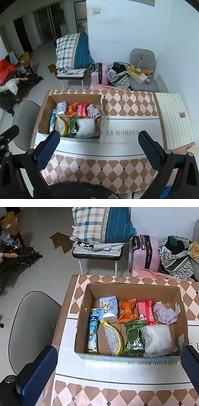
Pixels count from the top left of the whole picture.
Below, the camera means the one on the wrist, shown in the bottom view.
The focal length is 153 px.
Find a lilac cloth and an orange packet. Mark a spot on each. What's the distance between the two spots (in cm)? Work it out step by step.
Lilac cloth: pixel (163, 314), depth ≈ 50.1 cm
Orange packet: pixel (129, 309), depth ≈ 51.5 cm
Offset across the image ≈ 11.7 cm
Depth offset = 51.5 − 50.1 = 1.4 cm
Distance = √(offset across the image² + depth offset²) = √(11.7² + 1.4²) = 11.8 cm
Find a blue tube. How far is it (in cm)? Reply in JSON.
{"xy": [92, 332], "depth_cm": 49.2}
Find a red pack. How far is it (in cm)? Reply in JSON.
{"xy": [145, 312], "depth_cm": 52.3}
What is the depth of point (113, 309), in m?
0.532
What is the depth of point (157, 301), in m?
0.572
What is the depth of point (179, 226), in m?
1.109
